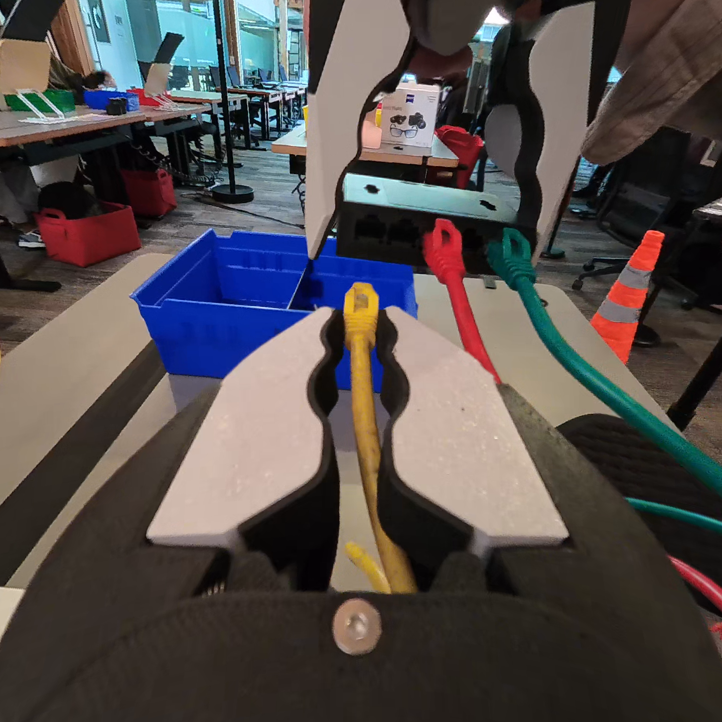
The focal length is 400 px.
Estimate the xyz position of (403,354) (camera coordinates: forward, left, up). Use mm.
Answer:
(103, -11, 2)

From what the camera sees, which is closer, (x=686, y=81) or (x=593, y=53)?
(x=593, y=53)

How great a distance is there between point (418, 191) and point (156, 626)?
0.179 meters

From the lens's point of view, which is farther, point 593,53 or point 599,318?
point 599,318

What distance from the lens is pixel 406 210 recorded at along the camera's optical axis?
0.537ft

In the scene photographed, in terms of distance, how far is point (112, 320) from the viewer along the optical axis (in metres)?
0.541

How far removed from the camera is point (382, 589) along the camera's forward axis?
10.80 inches

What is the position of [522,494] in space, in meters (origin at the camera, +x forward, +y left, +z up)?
(0.070, -0.027, -0.023)

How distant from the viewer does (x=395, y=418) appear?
0.097 meters

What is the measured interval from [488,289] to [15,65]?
2.489m

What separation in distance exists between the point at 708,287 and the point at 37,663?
314.6 centimetres

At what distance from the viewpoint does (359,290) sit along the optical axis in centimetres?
13.8

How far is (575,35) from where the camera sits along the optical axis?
0.141 metres

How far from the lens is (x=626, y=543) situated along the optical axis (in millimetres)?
63

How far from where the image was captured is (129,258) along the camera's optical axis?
245.3 centimetres

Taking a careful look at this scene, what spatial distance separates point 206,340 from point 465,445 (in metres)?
0.384

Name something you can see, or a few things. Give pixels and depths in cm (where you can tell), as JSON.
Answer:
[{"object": "yellow cord", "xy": [363, 333]}, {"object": "grey table", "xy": [35, 386], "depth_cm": 42.6}, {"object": "orange cone", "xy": [629, 286], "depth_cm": 127.9}, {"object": "blue divided bin", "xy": [243, 297]}, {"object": "switch", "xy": [421, 224], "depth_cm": 16.7}]

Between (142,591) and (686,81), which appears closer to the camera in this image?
(142,591)
